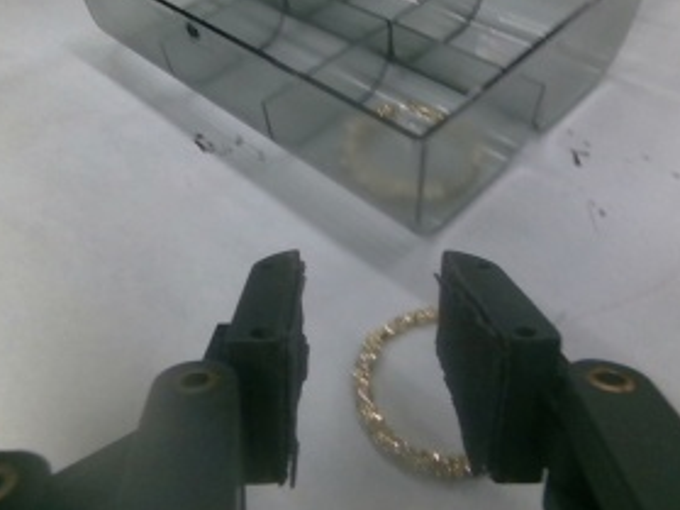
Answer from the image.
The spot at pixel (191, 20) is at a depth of 16.3 centimeters.
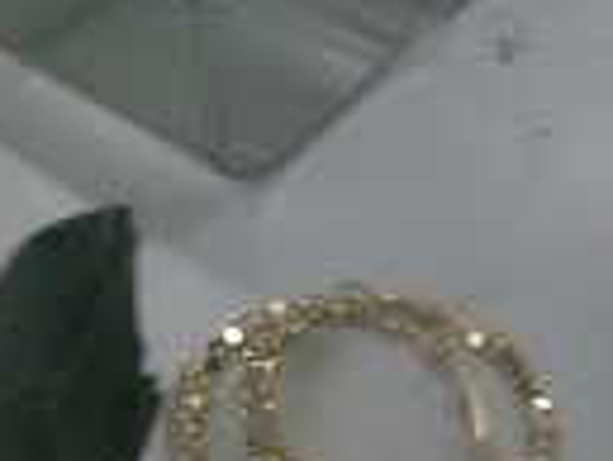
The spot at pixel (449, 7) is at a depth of 20.8 centimeters.
